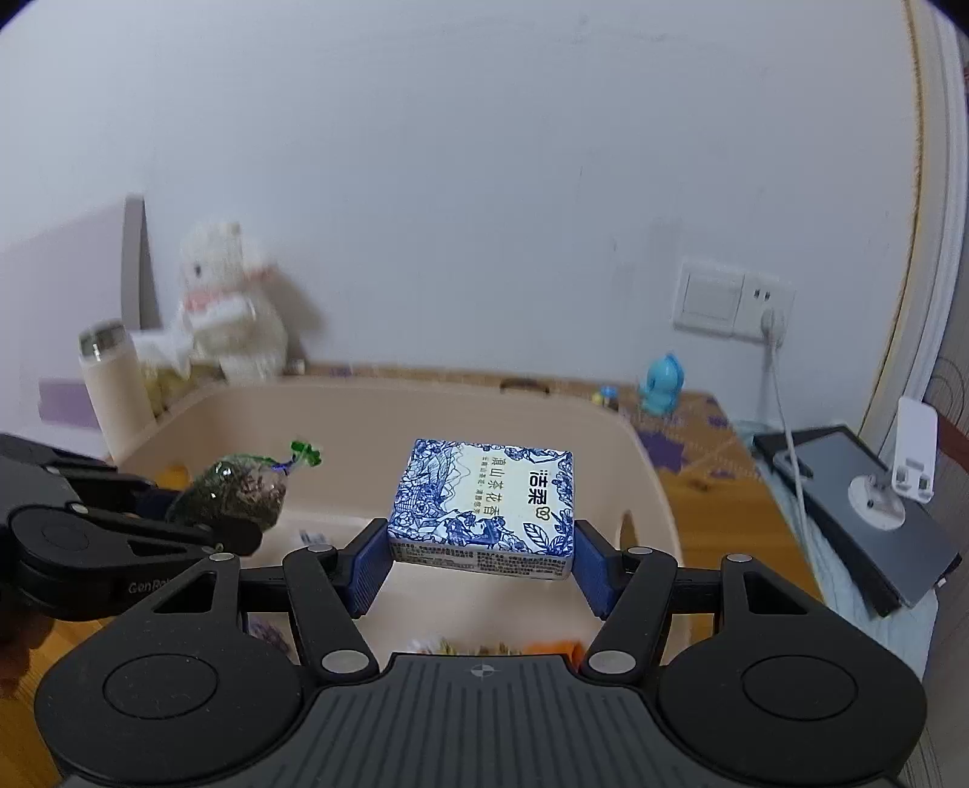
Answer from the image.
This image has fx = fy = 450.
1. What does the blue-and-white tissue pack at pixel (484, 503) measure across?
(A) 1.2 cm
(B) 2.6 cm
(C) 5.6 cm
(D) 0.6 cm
C
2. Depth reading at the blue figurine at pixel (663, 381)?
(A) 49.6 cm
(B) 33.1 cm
A
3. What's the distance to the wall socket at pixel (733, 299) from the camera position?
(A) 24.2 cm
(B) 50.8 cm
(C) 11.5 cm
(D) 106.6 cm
B
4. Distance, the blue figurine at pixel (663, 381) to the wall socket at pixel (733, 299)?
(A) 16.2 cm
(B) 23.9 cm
A
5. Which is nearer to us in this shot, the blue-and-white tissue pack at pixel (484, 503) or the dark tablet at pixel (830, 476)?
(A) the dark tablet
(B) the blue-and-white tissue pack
B
